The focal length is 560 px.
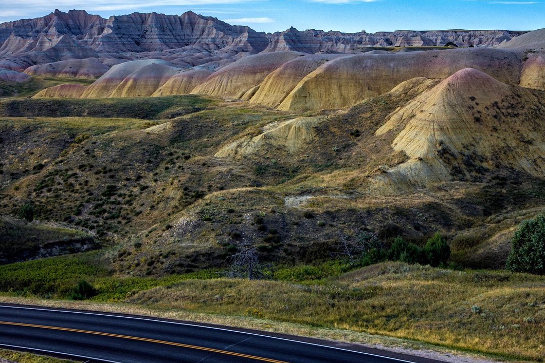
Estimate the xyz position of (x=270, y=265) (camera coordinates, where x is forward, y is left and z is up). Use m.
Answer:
(39.81, 0.16, -6.01)

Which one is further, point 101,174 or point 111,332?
point 101,174

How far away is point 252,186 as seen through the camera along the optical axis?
5822 cm

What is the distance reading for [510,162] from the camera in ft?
200

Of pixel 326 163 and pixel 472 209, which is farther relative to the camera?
pixel 326 163

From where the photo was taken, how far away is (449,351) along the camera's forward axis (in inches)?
805

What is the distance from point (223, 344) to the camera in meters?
22.1

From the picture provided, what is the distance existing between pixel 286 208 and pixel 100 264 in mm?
15700

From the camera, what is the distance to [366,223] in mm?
45851

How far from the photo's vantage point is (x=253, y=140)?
74.2 m

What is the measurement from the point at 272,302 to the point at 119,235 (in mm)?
28765

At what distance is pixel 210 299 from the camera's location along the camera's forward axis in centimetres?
3040

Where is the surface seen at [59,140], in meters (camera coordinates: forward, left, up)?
(74.94, 27.97, 5.27)

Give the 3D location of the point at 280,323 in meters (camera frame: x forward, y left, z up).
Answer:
(25.14, -0.39, -6.49)

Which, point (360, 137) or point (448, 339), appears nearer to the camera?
point (448, 339)

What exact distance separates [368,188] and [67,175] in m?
34.6

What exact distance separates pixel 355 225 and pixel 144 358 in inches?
1079

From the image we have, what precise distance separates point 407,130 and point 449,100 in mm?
6344

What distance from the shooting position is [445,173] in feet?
191

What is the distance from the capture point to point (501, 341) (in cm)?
2154

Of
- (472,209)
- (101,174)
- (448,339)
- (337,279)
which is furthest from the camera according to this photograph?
(101,174)

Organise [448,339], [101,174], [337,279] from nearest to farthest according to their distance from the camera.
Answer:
[448,339]
[337,279]
[101,174]

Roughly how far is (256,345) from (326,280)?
14.1 m
